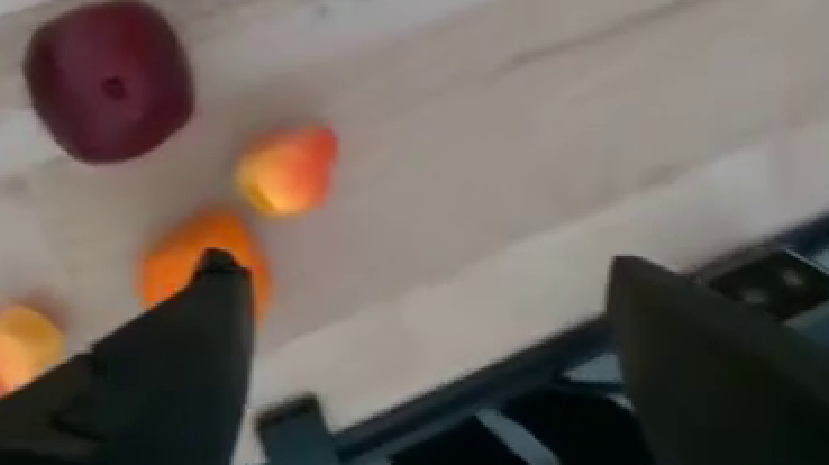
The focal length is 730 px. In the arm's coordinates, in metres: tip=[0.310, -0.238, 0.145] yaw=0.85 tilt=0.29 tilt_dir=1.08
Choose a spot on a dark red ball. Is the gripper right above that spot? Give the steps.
Dark red ball: pixel (106, 81)
Spot straight below the gripper: (265, 93)
Offset right in the image ≈ -0.049 m
Offset up in the image ≈ 0.015 m
Image right, in the arm's axes = (cos(yaw), sin(yaw)) = (cos(0.85), sin(0.85)) = (0.660, 0.751)
Image up, in the arm's axes = (-sin(yaw), cos(yaw)) = (-0.751, 0.660)
Move = offset right × image right + offset up × image up = -0.049 × (0.660, 0.751) + 0.015 × (-0.751, 0.660) = (-0.044, -0.027) m
Target = tip + move = (0.310, -0.238) + (-0.044, -0.027) = (0.266, -0.265) m
Length of the move = √((-0.044)² + (-0.027)²) = 0.052 m
Lined up (within 0.02 m)? 0.052 ≥ 0.02, so no
